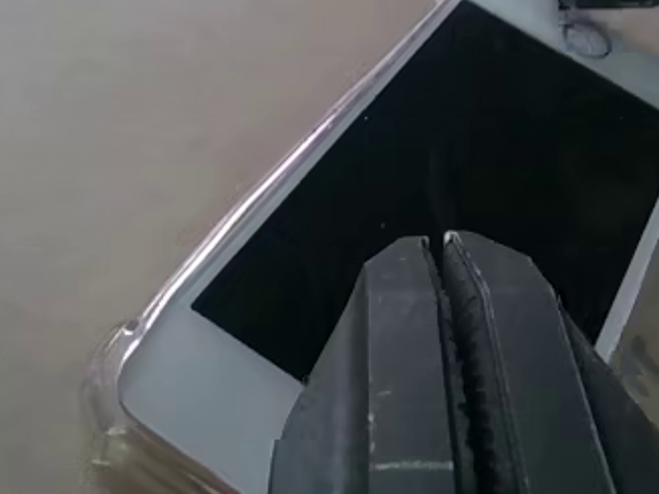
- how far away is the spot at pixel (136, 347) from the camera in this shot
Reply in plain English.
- From the lens, the spot at pixel (136, 347) is about 10.5 cm away.
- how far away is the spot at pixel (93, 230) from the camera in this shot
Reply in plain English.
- From the lens, the spot at pixel (93, 230) is about 12.0 cm away.
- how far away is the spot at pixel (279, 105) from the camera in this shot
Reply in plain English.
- From the lens, the spot at pixel (279, 105) is about 14.4 cm away.
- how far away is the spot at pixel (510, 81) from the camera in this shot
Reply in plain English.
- From the lens, the spot at pixel (510, 81) is about 14.8 cm away.
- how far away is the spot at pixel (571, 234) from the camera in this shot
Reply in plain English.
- From the lens, the spot at pixel (571, 234) is about 13.5 cm away.
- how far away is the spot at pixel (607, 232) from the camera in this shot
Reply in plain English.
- From the lens, the spot at pixel (607, 232) is about 13.7 cm away.
